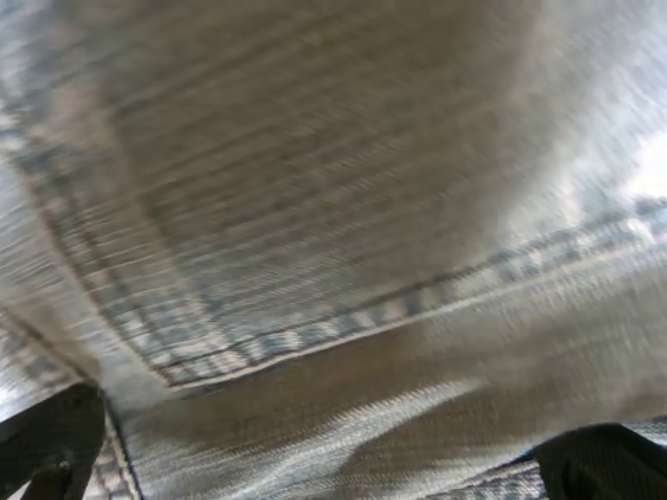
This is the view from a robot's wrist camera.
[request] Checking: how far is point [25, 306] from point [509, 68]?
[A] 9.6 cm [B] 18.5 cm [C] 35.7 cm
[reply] A
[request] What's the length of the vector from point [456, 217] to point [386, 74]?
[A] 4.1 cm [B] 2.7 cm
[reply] B
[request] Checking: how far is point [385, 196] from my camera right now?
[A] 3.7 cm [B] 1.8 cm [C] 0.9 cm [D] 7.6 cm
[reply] D
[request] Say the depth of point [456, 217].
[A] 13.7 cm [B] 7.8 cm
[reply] B
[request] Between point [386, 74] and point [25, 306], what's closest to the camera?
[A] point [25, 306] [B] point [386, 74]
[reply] B
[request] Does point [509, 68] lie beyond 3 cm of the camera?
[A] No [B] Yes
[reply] B
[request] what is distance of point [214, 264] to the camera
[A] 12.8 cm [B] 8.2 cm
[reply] B
